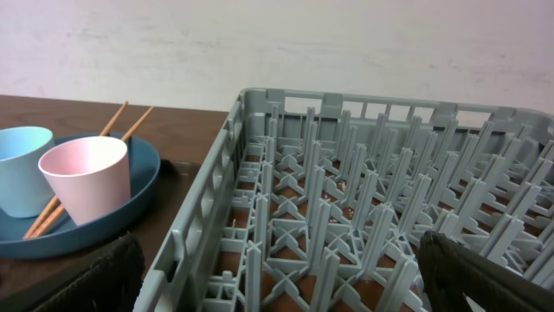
<question>Which half of the photo would a careless crop have to discard to lose the pale pink cup near (83, 165), left or right?</question>
<answer>left</answer>
<question>Would tapping the dark blue plate near (67, 237) from the left move it closer to the middle of the image?</question>
<answer>yes</answer>
<question>For the light blue cup near (26, 141) to switch to the other side of the gripper, must it move right or left in the camera's view?</question>
<answer>right</answer>
